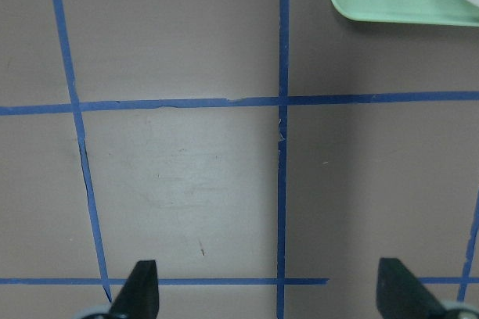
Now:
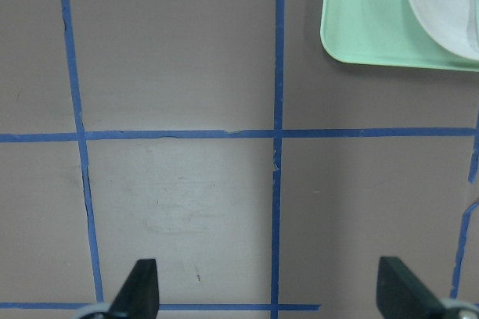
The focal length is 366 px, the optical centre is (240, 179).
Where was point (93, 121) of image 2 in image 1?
[87, 91]
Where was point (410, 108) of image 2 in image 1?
[426, 70]
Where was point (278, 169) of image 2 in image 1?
[283, 139]
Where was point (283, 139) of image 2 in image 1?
[289, 107]
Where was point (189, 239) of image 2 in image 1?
[191, 213]
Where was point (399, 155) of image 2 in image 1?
[413, 122]
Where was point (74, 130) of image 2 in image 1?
[68, 101]
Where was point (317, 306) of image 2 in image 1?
[325, 280]
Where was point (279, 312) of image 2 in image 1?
[286, 286]
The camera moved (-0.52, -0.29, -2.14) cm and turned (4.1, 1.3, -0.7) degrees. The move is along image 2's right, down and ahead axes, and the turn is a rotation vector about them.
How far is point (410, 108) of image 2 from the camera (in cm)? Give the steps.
Same point in image 1: (426, 70)
Lens distortion: small
Without the rotation = (426, 70) rotated by (-4.1, -1.3, 0.7) degrees = (414, 101)
Parallax in y = 101 - 108 = -7 px, too small to triangulate
Depth by eye ≈ 42.9 cm
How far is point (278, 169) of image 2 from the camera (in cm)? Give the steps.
Same point in image 1: (283, 139)
Lens distortion: small
Without the rotation = (283, 139) rotated by (-4.1, -1.3, 0.7) degrees = (275, 166)
Parallax in x = 275 - 278 = -3 px, too small to triangulate
Depth by eye ≈ 45.0 cm
